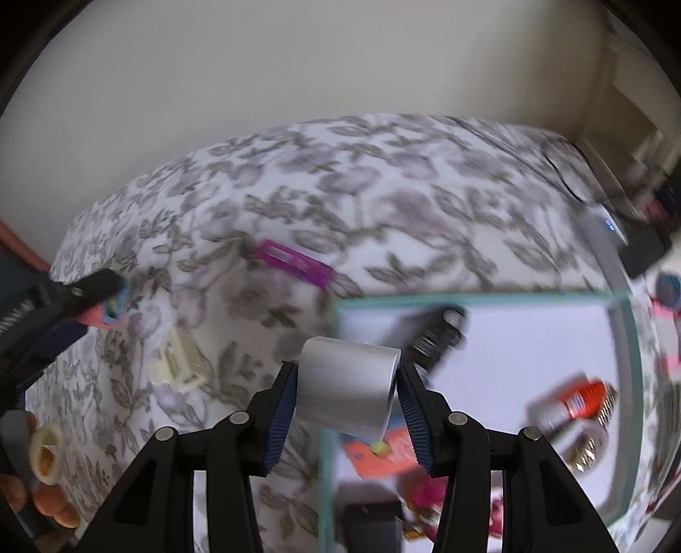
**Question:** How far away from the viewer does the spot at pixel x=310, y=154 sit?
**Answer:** roughly 299 mm

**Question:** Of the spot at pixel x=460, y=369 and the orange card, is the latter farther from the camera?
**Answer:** no

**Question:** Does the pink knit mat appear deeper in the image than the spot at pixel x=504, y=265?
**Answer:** This photo doesn't show any pink knit mat.

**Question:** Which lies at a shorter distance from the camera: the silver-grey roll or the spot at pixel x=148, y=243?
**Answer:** the silver-grey roll

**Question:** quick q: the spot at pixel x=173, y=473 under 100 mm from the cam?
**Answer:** yes

